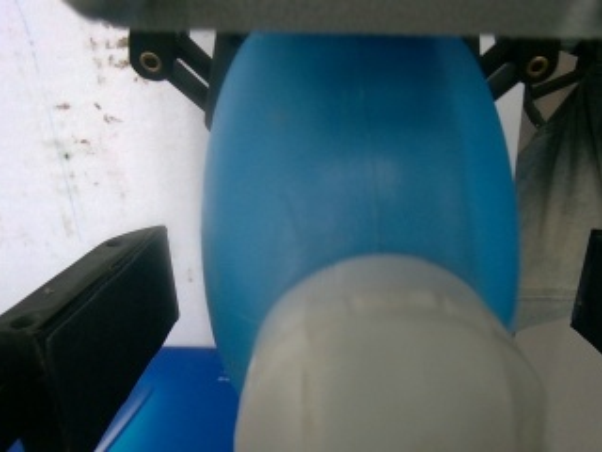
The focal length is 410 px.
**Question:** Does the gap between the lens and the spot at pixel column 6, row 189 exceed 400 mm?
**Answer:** no

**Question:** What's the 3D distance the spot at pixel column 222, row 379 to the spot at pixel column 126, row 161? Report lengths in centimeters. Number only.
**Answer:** 15.9

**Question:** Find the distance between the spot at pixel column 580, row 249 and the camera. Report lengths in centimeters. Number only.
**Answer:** 36.5

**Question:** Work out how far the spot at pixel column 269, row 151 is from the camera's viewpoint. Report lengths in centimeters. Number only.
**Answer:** 8.6

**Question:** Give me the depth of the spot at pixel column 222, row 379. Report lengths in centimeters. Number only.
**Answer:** 28.1

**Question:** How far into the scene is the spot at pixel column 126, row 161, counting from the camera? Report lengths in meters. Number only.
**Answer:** 0.279

